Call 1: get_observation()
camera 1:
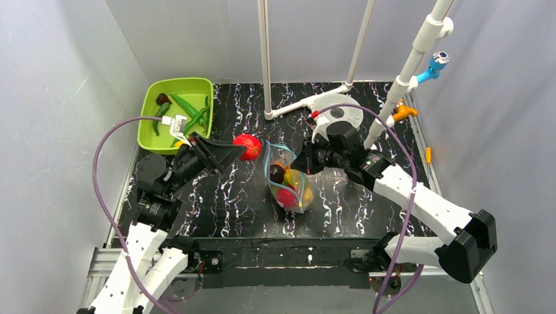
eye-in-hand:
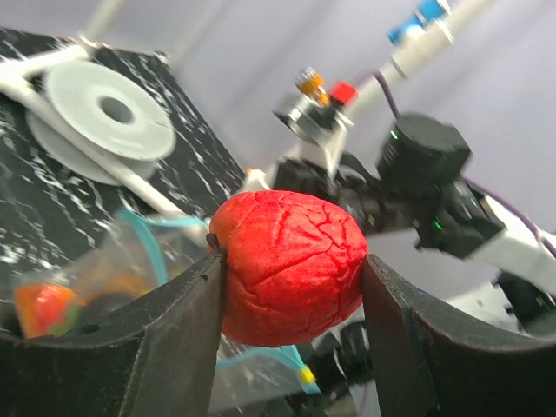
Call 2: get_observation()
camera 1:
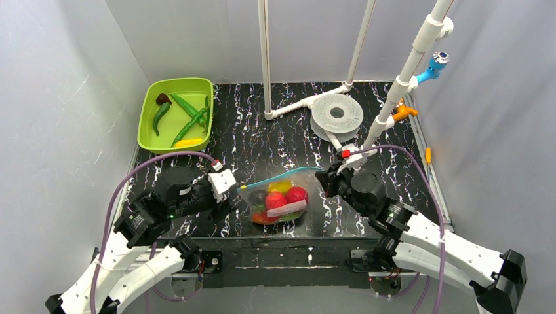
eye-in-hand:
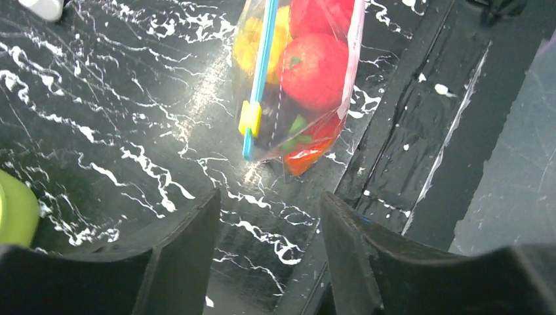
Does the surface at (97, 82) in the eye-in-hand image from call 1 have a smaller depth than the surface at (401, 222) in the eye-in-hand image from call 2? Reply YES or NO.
NO

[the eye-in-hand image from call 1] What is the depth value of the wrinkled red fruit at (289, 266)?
12.7 centimeters

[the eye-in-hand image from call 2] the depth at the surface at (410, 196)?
35.1 centimeters

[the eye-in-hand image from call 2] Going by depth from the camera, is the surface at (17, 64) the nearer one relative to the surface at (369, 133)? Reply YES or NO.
NO

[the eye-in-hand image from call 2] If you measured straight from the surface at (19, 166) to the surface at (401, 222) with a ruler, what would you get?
53.3 centimeters

